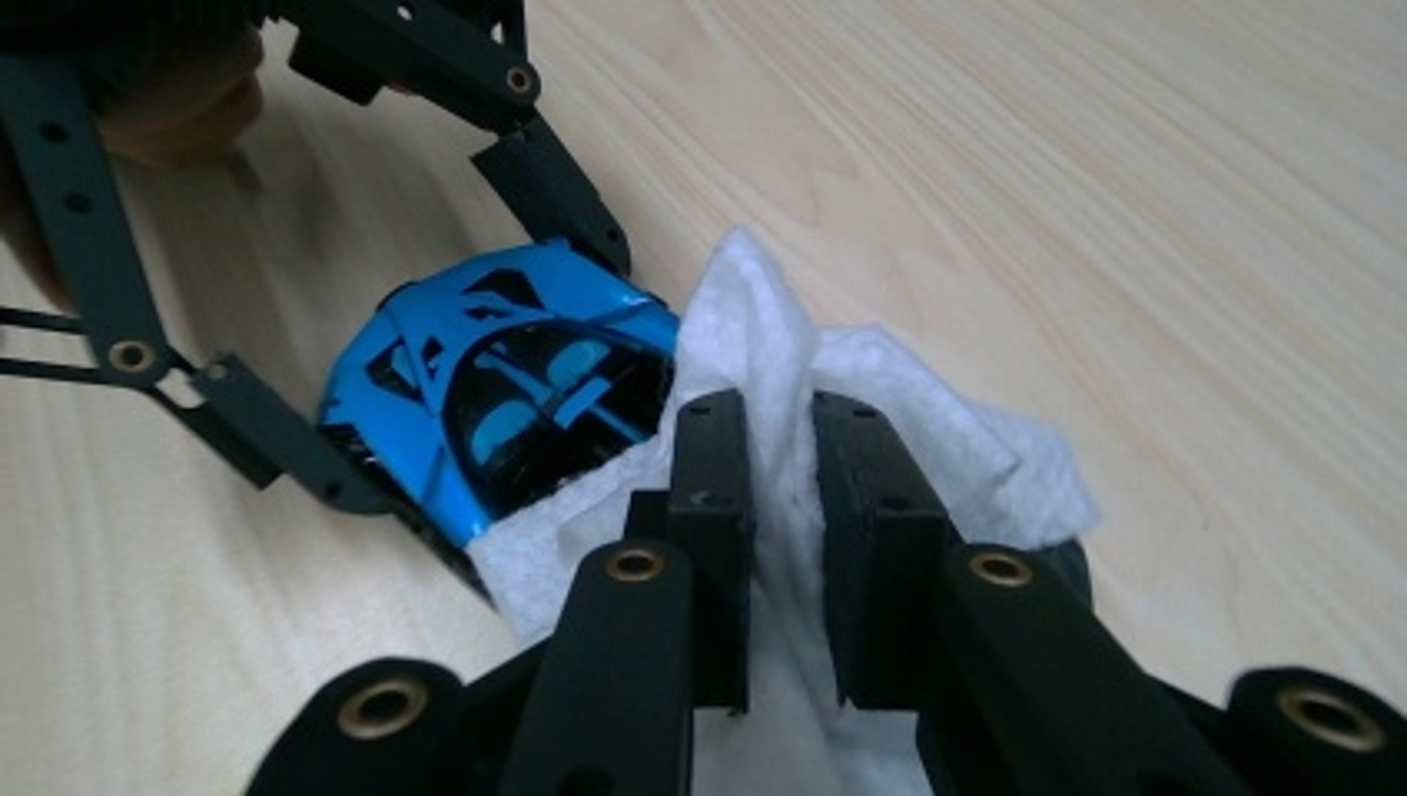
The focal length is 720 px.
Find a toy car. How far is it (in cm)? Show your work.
Position in the image: (506, 369)
Endpoints: (359, 459), (642, 293)
Size in the image = sqrt((642 - 359)^2 + (459 - 293)^2) = 328 px
Real size ≈ 6.3 cm
Depth = focal length * real size / size in the image = 720 * 6.3 / 328 = 13.8 cm
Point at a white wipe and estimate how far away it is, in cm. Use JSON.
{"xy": [804, 747], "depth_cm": 9.0}
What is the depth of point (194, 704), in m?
0.127
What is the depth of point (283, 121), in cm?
20.6
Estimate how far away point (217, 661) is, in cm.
13.1
